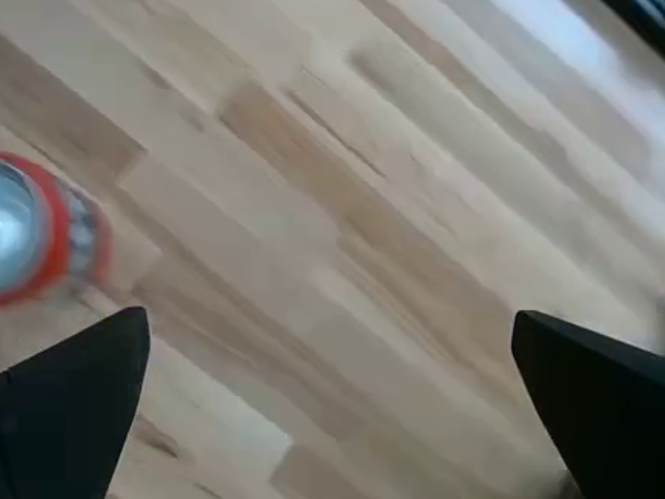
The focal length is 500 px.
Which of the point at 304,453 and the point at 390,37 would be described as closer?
the point at 304,453

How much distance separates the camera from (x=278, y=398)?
325 mm

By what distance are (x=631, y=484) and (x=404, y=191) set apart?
0.285 metres

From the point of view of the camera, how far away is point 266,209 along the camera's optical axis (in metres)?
0.329

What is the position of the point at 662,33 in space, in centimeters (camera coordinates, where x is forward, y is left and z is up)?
(40.4, -25.9, 17.1)

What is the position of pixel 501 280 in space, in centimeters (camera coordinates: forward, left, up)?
(37.0, -12.2, -2.2)

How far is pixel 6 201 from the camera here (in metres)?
0.179

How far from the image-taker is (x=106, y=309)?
0.984 feet

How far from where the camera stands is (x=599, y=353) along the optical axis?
3.42 inches

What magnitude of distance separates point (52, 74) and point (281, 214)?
17.0 centimetres

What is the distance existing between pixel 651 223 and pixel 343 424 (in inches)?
11.36

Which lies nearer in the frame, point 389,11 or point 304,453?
point 304,453

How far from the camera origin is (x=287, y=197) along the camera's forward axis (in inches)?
13.11

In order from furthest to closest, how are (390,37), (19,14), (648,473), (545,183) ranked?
(545,183) → (390,37) → (19,14) → (648,473)

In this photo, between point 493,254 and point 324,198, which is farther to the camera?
point 493,254

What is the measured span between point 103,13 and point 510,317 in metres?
0.349

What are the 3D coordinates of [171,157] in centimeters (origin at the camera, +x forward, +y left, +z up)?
(31.5, 10.5, 6.0)

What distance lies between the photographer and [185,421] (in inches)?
12.17

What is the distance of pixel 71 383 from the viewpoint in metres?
0.071

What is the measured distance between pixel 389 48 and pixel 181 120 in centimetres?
15.6

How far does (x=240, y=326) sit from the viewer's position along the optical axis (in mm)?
321

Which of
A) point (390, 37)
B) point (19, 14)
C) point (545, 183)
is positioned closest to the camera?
point (19, 14)

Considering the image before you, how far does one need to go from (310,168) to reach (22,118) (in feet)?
0.607
